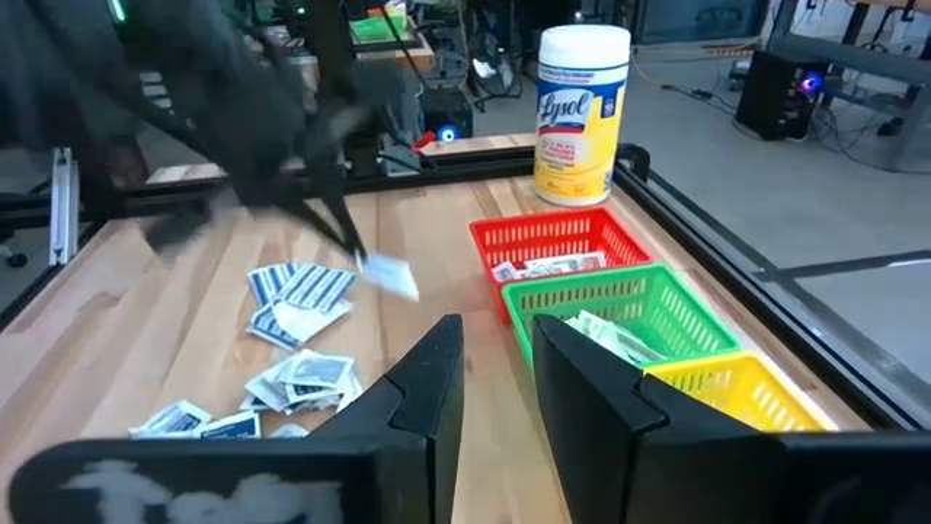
<question>gripper to the yellow bin at (x=729, y=380) move?? left right up down fwd back
Use inches.</question>
<answer>7.0 inches right, 5.6 inches down and 7.4 inches forward</answer>
<question>What left-right shift would put the TCP in line with the green bin at (x=637, y=297)? Use inches.</question>
<answer>5.8 inches right</answer>
<question>How far in front of the tool tip does the green bin at (x=637, y=297) sit along the gripper's pointing direction, ignoring sideways offset? Use inches.</question>
<answer>~11.7 inches</answer>
